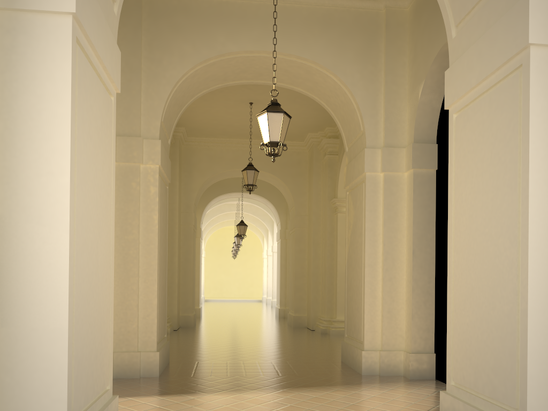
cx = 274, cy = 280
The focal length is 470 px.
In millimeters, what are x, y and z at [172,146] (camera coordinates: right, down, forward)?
(-3337, -4366, 15342)

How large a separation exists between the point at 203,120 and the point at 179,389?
1001 centimetres

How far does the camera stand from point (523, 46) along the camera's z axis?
3.85 metres

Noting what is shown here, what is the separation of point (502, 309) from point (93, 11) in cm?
432

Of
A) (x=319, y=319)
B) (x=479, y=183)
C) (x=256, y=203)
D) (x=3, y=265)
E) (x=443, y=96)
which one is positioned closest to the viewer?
(x=3, y=265)

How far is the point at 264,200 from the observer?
21794 millimetres

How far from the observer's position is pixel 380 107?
8336 mm

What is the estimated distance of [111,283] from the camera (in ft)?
15.6

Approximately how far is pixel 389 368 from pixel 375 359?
29 centimetres

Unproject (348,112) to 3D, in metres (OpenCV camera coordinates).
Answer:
(1.40, -3.18, 8.85)

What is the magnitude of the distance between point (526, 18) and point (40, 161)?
13.1ft

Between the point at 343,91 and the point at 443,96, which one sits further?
the point at 343,91

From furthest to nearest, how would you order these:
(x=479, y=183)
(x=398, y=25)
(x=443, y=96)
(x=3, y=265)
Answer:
1. (x=398, y=25)
2. (x=443, y=96)
3. (x=479, y=183)
4. (x=3, y=265)

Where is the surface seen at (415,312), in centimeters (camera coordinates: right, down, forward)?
(240, 54, 797)

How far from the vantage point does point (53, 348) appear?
3.44 meters

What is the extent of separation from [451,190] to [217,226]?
33245mm

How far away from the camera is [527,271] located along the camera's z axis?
12.6 feet

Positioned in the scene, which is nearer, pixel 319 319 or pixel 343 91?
pixel 343 91

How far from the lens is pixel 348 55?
827cm

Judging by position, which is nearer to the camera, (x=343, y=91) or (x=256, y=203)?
(x=343, y=91)

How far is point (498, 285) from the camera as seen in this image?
4.23m

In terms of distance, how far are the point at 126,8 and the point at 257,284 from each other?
118 ft

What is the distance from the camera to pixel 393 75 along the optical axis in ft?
27.1
